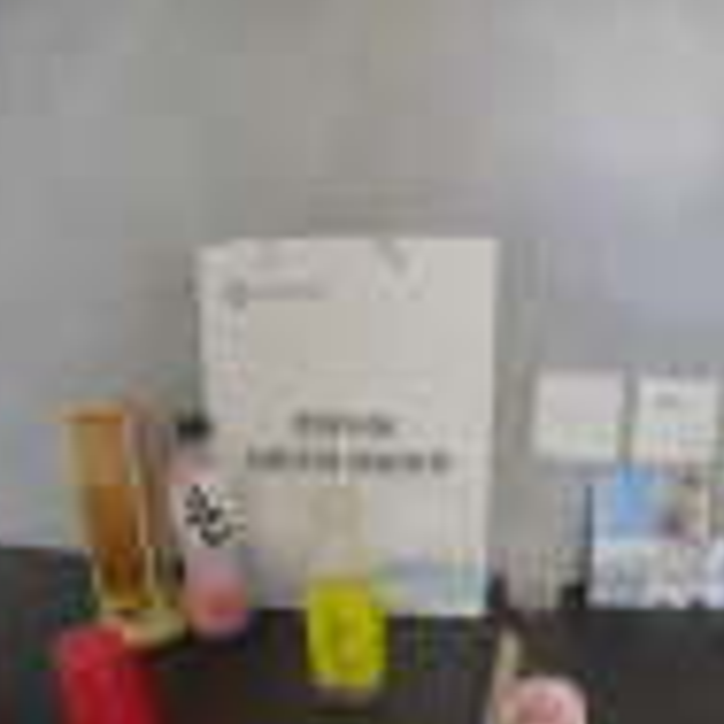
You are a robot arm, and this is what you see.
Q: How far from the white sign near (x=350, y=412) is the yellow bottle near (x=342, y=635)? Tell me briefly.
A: Looks like 19.7 cm.
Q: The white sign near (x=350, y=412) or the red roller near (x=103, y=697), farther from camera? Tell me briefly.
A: The more distant is the white sign.
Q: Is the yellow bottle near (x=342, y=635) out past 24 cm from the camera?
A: Yes.
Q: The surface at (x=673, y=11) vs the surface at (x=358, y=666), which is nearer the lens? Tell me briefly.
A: the surface at (x=358, y=666)
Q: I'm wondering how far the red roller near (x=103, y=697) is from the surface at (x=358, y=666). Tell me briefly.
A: Close to 19.4 cm.
